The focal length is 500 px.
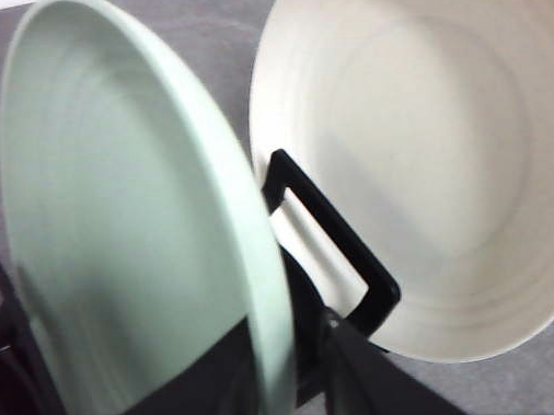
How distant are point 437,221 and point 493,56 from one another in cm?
8.3

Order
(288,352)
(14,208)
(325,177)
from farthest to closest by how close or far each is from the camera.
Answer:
(325,177), (14,208), (288,352)

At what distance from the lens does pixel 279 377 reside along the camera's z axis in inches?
4.22

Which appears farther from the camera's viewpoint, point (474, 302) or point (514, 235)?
point (474, 302)

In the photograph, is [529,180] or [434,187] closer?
[529,180]

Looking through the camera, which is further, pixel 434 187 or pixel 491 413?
pixel 491 413

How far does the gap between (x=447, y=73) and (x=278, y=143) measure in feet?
0.365

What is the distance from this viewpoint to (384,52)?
25.0 centimetres

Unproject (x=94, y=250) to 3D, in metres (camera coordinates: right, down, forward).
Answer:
(-0.083, 0.020, 0.230)

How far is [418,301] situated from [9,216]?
20.8 centimetres

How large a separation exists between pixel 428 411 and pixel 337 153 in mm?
222

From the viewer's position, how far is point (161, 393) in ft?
0.286

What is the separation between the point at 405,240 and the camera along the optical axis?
0.873 ft

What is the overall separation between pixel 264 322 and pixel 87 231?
15.2 centimetres

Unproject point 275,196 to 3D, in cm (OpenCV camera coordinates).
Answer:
(-0.1, -0.7, 29.7)

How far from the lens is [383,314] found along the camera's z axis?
243 millimetres

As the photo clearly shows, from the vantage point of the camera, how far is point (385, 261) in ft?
0.896

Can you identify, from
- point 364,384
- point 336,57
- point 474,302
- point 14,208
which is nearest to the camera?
point 364,384

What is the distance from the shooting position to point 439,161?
0.789ft

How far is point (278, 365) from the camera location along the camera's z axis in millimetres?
107

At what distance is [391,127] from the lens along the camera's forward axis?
0.852 ft

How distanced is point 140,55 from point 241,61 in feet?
1.126

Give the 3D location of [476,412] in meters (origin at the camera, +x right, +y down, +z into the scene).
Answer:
(0.116, 0.119, 0.283)
